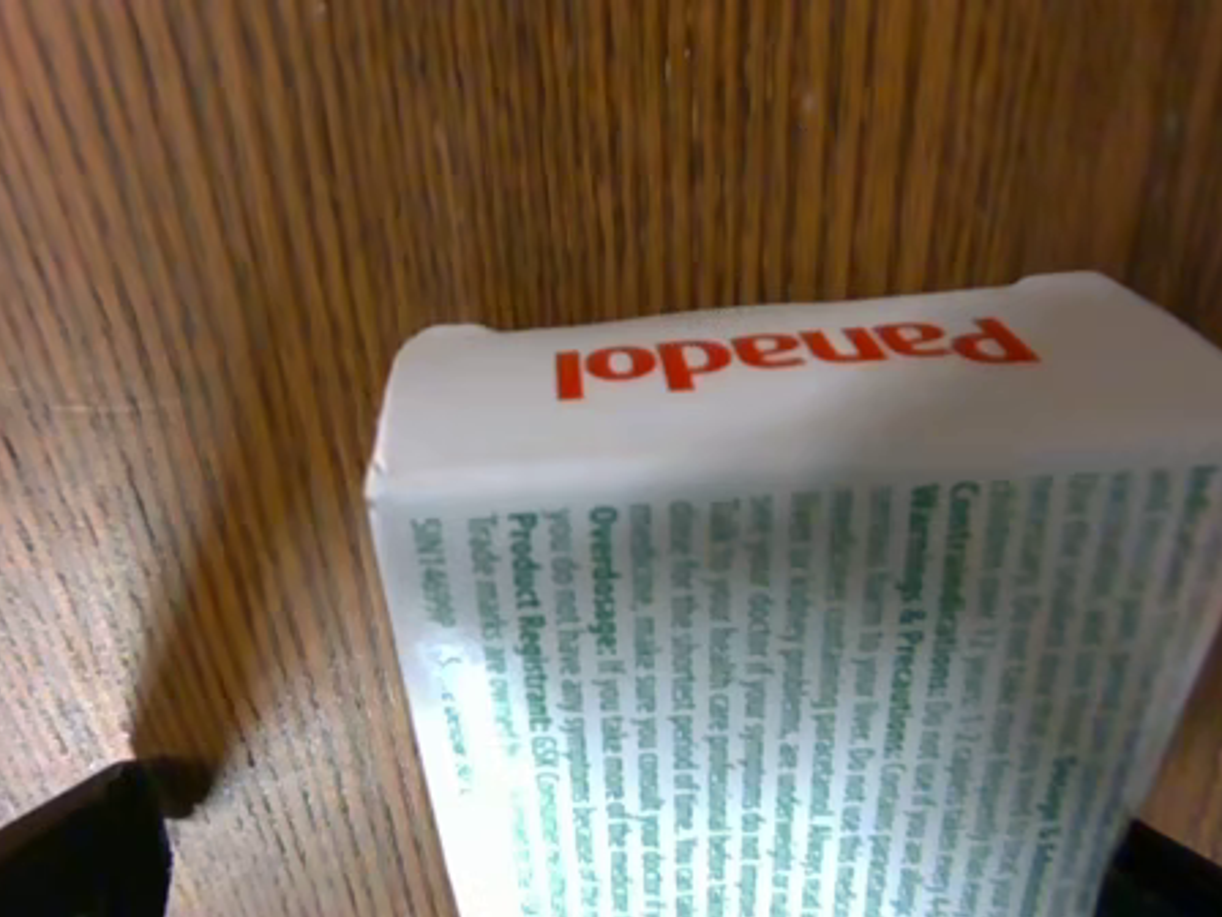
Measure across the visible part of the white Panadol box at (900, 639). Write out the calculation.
Physical span ≈ 5.7 cm
Opposite edges: (407, 682), (1219, 612)
Apparent span = √((1219 − 407)² + (682 − 612)²) = 815 px
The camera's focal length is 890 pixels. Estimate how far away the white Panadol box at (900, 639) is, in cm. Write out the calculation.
Distance from the camera = focal length × physical span / apparent span = 890 × 5.7 / 815 = 6.2 cm
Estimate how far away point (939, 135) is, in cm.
6.6
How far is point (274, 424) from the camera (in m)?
0.078
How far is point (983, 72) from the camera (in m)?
0.064
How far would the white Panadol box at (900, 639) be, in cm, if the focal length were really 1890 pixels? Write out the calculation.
Distance from the camera = focal length × physical span / apparent span = 1890 × 5.7 / 815 = 13.2 cm
